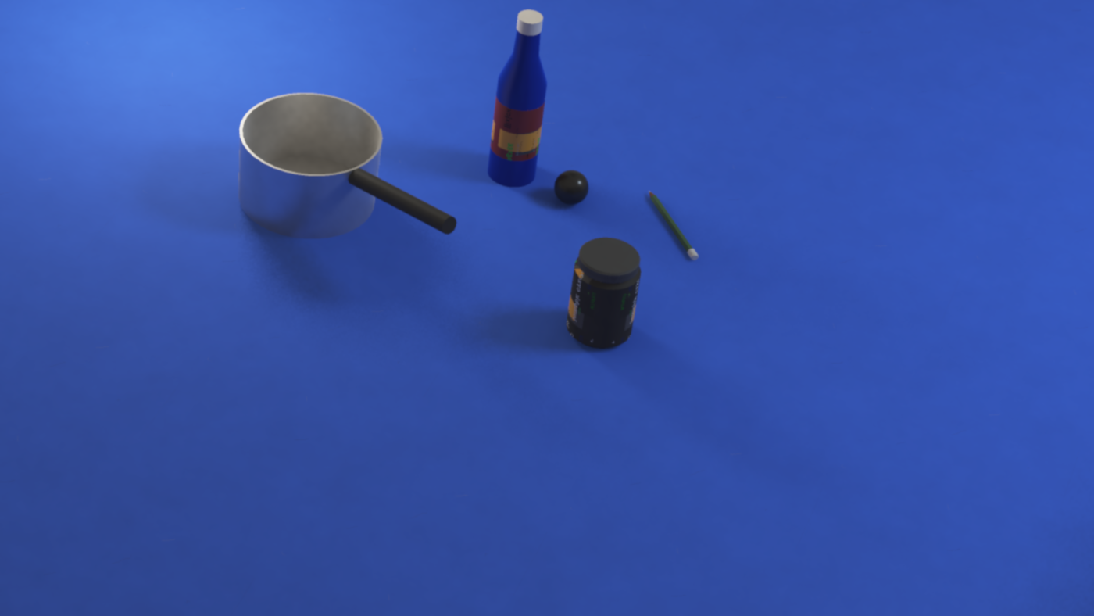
(1) Give the depth of the jar relative to the camera. Measure in m.
Solution: Approximately 3.37 m.
(2) I'm curious how long the jar is. Measure in m.
Solution: 0.13 m or so.
(3) Could you tell me whether the jar would fit into a gap 0.04 m wide?
Solution: No.
(4) What is the distance between the pencil near (673, 227) and the bottle near (519, 108), measured point to point (m)?
Solution: Roughly 0.24 m.
(5) I need the width of the bottle. Measure in m.
Solution: Something like 0.06 m.
